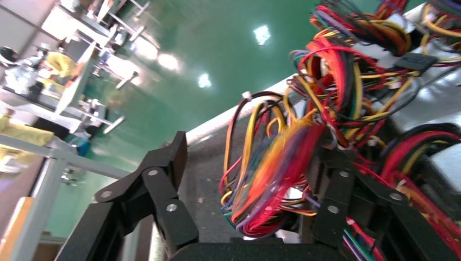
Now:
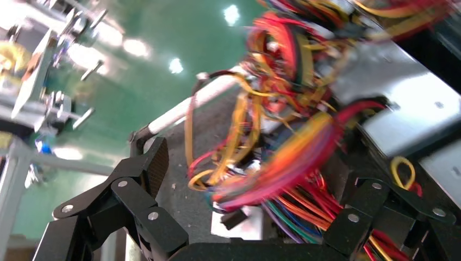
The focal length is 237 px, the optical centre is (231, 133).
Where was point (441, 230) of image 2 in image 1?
on the gripper
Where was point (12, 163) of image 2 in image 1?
[52, 163]
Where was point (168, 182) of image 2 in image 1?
[195, 196]
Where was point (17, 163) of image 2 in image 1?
[56, 163]
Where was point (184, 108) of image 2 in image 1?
[217, 123]
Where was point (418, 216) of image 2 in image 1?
on the gripper
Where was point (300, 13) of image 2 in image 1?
[359, 33]
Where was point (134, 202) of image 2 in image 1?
on the gripper
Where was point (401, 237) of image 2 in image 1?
on the gripper
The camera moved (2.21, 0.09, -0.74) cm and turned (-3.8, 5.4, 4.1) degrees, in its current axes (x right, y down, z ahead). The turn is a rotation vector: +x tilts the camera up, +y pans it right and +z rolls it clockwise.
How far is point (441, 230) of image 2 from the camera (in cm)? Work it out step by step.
Match in image 1: it moves with the camera, so can't triangulate
Depth by eye ≈ 8.3 cm
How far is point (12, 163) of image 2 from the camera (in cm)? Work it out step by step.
Match in image 1: (52, 163)
Lens distortion: small
Corrected for the turn = (52, 163) rotated by (3.8, -5.4, -4.1) degrees = (18, 163)
Disparity in x = 18 - 12 = 6 px, too small to triangulate
Depth by eye ≈ 66.8 cm
